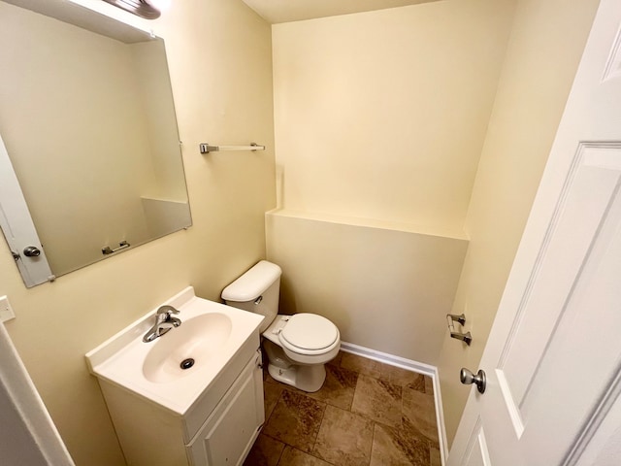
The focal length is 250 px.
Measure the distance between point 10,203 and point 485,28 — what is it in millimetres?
2066

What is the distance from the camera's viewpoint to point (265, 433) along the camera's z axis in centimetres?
148

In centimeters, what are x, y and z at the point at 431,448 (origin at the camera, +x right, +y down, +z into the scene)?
(68, 121, 142)

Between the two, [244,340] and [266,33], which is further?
[266,33]

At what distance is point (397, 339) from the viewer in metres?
1.88

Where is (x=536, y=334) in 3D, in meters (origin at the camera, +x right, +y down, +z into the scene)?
(0.47, 0.21, 0.53)

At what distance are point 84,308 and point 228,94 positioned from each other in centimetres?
118

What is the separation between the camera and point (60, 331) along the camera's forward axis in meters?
0.83

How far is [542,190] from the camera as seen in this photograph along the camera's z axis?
57 cm

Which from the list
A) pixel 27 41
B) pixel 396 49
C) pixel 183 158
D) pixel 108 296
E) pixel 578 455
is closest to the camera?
pixel 578 455

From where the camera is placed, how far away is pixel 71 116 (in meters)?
0.81

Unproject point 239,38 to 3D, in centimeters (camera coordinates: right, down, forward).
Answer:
(-39, -108, 140)

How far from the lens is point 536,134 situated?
32.2 inches

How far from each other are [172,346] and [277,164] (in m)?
1.38

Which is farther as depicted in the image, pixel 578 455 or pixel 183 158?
pixel 183 158

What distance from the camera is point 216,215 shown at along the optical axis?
1.43 m

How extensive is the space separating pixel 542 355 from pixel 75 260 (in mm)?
1300

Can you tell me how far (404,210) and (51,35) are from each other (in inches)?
70.0

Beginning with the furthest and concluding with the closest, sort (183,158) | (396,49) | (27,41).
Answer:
(396,49) → (183,158) → (27,41)

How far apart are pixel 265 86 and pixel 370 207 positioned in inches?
42.8

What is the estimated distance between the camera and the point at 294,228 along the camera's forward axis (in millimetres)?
1890

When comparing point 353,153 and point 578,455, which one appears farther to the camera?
point 353,153

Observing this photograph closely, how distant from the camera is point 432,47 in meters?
1.41
